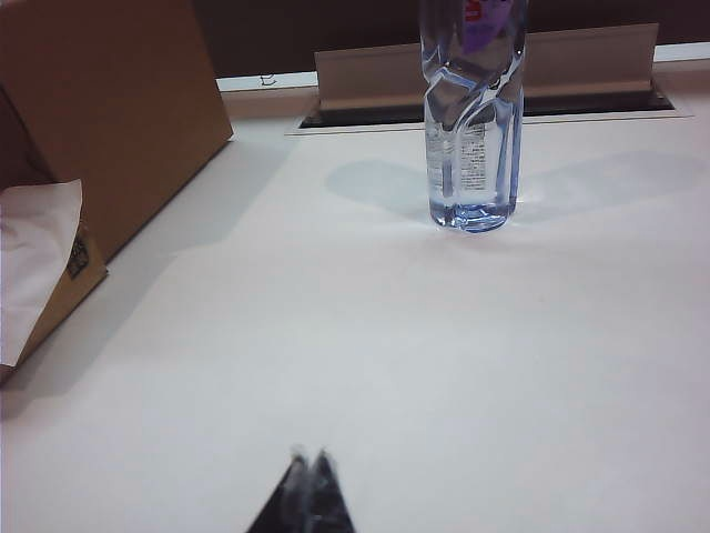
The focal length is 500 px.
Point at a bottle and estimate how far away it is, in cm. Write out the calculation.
Location: (470, 122)
Edges: (424, 116), (521, 116)
Size in pixels = 521 - 424 = 97 px
Real size: about 6.1 cm
Depth = focal length * real size / size in pixels = 500 * 6.1 / 97 = 31.4 cm
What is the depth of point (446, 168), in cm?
33.5
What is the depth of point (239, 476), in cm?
22.5
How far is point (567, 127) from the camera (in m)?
0.47
